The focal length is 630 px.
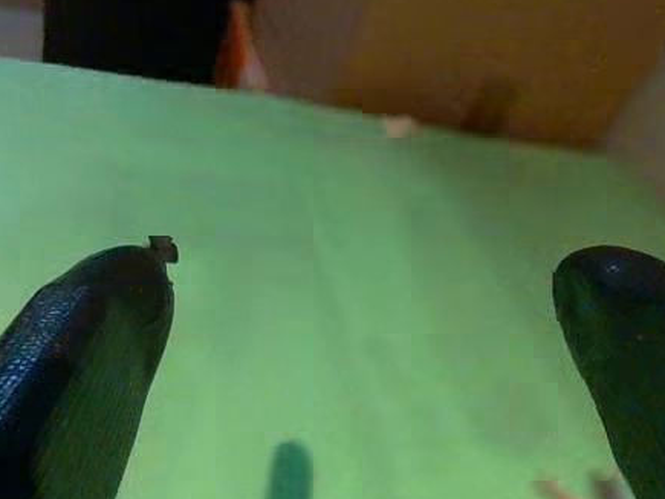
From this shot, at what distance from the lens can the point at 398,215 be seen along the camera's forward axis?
1.482ft

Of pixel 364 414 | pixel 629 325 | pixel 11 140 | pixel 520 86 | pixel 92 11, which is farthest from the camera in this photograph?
pixel 92 11

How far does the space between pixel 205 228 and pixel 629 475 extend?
308mm

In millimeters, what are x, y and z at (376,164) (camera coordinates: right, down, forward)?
(35, -68, 496)

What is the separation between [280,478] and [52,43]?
0.776 meters

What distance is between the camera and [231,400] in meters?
0.289

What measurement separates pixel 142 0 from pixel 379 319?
66.5 cm

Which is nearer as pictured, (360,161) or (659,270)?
(659,270)

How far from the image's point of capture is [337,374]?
32.3 cm

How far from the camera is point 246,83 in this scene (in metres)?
0.763

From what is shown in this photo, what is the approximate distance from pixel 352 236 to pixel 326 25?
272mm

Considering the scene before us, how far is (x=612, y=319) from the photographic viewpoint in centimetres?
8.7

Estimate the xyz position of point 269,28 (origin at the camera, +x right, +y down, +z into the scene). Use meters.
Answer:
(-0.078, -0.273, 0.751)

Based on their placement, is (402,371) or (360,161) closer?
(402,371)

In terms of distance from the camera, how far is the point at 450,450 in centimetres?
31.3

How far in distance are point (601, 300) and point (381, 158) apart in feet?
1.387

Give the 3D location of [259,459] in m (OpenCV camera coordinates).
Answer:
(-0.032, 0.091, 0.273)

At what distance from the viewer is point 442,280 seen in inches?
16.27

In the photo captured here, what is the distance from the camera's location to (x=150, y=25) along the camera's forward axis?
849 mm

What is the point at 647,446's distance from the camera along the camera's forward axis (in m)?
0.080

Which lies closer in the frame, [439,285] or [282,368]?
[282,368]

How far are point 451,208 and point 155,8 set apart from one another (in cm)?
57.3

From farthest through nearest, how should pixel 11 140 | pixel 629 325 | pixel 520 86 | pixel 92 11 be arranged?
pixel 92 11 > pixel 520 86 > pixel 11 140 > pixel 629 325
